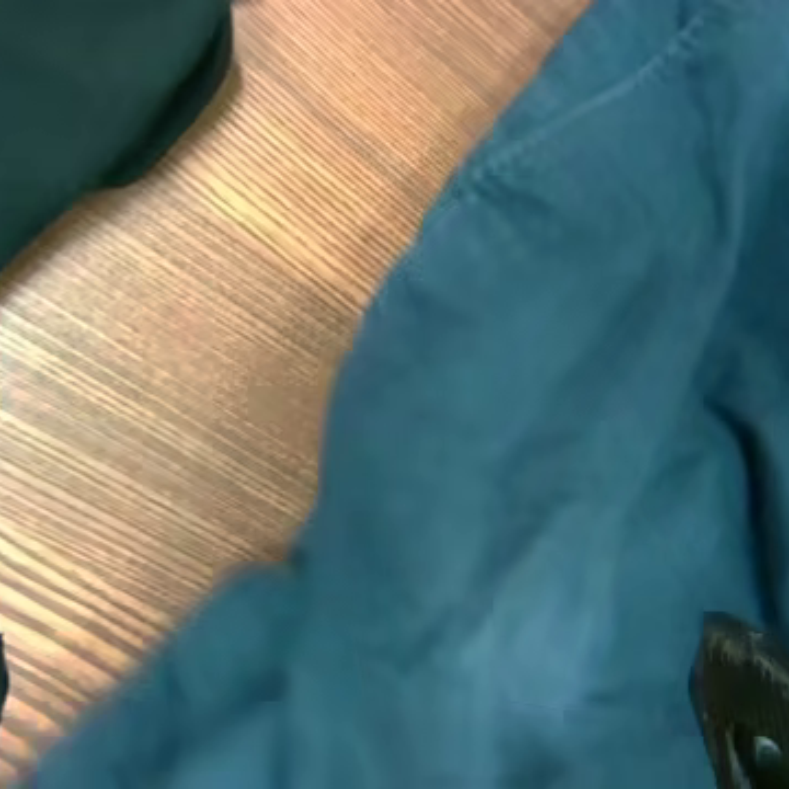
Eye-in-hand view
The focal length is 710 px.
Operator: fingertips to the black garment at (77, 79) under 10 cm?
Robot: no
